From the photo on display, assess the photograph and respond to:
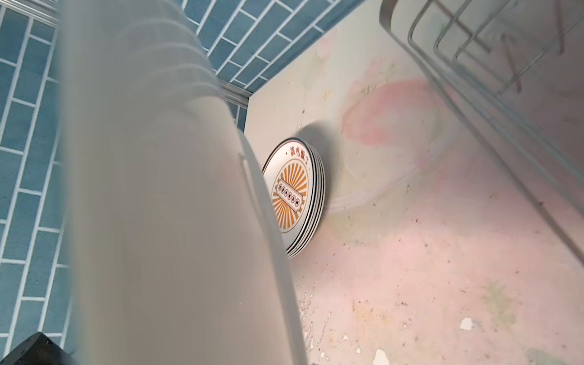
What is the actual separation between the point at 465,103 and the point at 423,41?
101 millimetres

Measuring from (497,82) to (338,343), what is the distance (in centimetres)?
30.9

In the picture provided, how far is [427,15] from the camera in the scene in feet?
1.194

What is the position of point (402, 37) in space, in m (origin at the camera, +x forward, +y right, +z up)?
(0.388, 0.139, 0.167)

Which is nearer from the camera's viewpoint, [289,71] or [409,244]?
[409,244]

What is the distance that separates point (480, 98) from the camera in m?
0.286

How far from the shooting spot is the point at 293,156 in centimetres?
47.8

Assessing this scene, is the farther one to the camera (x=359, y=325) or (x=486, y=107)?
(x=359, y=325)

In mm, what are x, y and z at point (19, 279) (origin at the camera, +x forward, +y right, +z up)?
(535, -522, -174)

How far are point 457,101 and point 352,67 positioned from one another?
0.619 ft

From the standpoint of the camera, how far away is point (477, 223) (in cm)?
25.9

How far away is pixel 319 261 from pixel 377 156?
158mm

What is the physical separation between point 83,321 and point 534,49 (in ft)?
1.122

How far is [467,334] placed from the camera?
24.1 centimetres

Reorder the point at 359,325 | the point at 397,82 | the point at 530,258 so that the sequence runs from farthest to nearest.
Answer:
the point at 397,82, the point at 359,325, the point at 530,258

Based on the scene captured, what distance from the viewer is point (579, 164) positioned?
21.4cm

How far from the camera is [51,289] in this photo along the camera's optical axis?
55.9cm

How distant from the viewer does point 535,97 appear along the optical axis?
249 millimetres

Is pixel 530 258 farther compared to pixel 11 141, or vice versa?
pixel 11 141

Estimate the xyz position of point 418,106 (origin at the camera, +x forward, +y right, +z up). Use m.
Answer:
(0.343, 0.142, 0.078)

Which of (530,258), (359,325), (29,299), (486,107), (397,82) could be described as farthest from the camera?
(29,299)

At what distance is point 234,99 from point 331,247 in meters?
0.549

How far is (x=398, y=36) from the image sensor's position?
39.4cm
